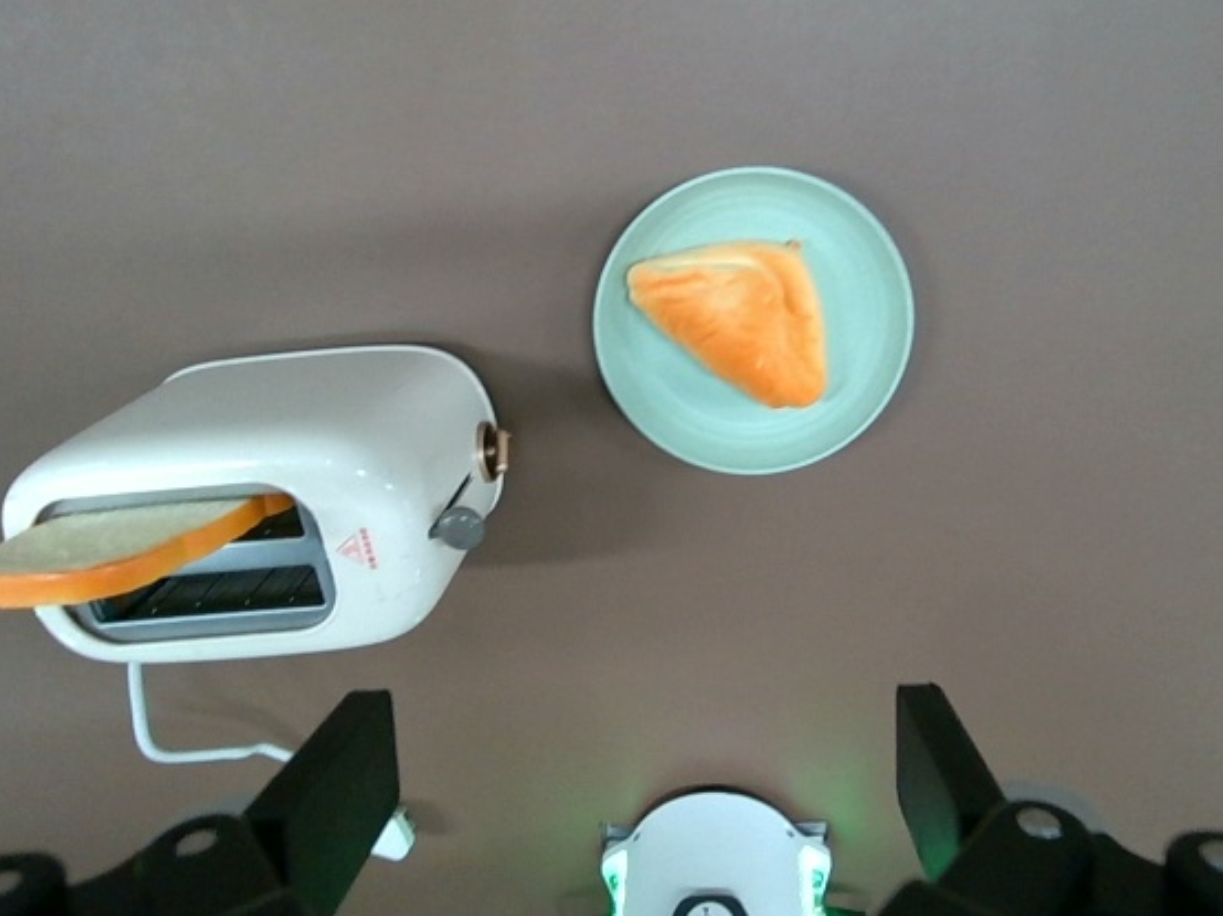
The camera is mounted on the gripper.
how wide would u say the pastry is
Give it in centimetres. Around 9.8 centimeters across.
depth of the pastry
Give it in centimetres. It's 50.9 centimeters away.
Tell me: the green plate or the cream-white toaster, which is nearer the camera? The cream-white toaster.
